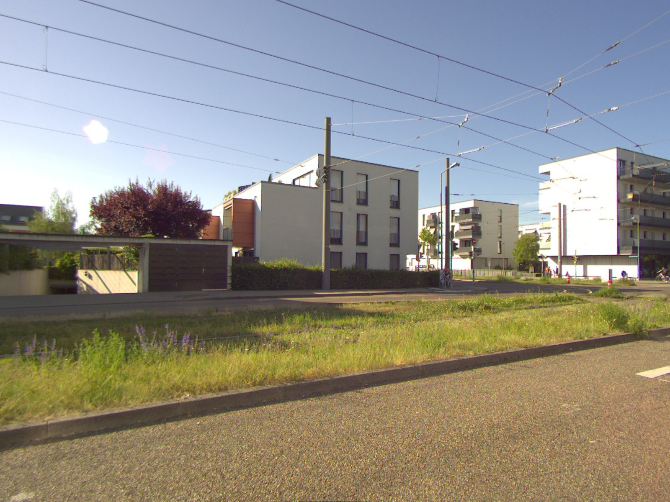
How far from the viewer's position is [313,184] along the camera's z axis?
28.9 meters

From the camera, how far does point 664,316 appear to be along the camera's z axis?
32.5 feet

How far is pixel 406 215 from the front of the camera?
33.5 m

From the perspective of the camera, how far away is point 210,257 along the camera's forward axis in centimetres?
2156

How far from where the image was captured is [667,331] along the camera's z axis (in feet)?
28.2

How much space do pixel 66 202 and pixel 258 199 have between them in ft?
127

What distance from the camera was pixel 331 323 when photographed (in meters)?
10.1

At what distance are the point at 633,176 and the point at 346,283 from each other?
157 ft

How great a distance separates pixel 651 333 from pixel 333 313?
23.1 feet

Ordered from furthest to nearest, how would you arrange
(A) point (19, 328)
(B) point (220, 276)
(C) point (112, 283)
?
(C) point (112, 283), (B) point (220, 276), (A) point (19, 328)

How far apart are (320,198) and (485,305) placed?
17760 mm

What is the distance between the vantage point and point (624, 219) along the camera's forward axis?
52055 mm

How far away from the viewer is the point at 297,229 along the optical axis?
28.2 metres

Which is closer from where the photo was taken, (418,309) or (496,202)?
(418,309)

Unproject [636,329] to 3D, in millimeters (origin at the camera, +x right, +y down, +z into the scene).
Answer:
(5995, 1509, 8214)

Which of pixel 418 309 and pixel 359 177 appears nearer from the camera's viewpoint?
pixel 418 309

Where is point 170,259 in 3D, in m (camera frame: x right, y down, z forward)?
(-8.24, 0.39, 20.63)

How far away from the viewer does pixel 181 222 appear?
88.7ft

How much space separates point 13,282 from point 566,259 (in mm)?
63808

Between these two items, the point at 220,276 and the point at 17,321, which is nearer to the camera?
the point at 17,321

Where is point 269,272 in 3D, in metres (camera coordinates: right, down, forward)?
(-3.70, 1.16, 22.96)

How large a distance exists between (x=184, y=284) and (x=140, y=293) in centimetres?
320

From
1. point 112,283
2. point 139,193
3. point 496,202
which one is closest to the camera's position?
point 112,283
